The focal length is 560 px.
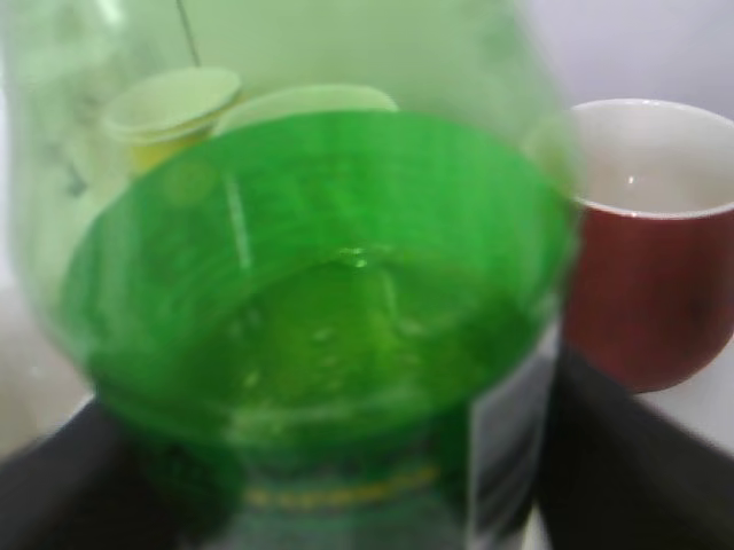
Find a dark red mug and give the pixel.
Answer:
[654,240]

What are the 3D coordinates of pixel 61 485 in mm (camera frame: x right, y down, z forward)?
(-36, 27, 66)

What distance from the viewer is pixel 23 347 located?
31.3cm

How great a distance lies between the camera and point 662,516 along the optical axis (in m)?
0.061

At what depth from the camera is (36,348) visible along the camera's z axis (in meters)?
0.313

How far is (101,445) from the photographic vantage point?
7.5 cm

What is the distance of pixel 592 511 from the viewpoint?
65 mm

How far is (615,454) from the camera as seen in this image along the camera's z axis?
0.074 m

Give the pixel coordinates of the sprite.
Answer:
(321, 288)

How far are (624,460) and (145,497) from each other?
0.195ft

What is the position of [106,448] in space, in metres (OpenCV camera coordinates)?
(-0.035, 0.026, 0.075)

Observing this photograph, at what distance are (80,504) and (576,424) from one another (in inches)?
2.54

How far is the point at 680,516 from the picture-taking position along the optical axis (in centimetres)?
6.0

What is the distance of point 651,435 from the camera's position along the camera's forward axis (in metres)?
0.075
